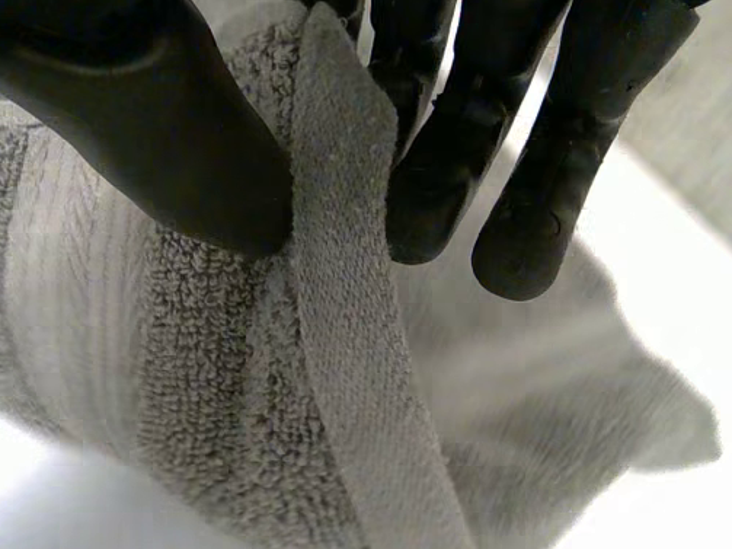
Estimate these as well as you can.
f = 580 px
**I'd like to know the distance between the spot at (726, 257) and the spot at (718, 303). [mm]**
85

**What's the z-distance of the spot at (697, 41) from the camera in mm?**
526

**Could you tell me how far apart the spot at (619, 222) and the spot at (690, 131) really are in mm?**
143

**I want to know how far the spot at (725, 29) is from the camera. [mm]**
512

